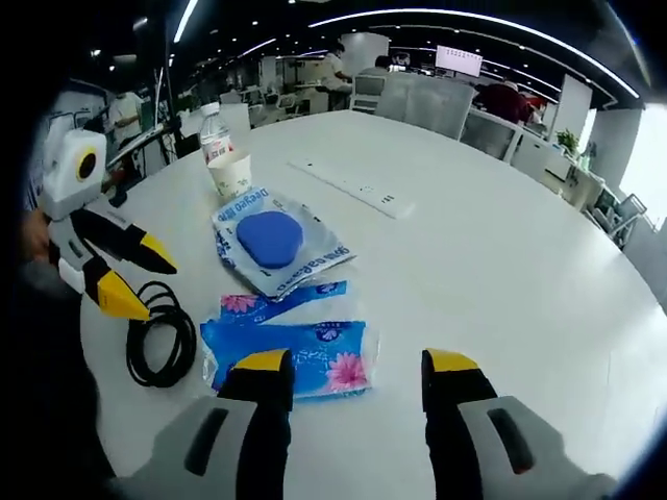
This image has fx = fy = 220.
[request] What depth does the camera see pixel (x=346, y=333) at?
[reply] 16.7 cm or so.
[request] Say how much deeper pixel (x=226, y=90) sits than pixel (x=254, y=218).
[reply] By about 305.7 cm.
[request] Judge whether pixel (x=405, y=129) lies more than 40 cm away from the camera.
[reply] yes
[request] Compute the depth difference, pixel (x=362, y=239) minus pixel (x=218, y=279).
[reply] Estimated 5.8 cm.
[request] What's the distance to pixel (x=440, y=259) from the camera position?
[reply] Approximately 27.2 cm.
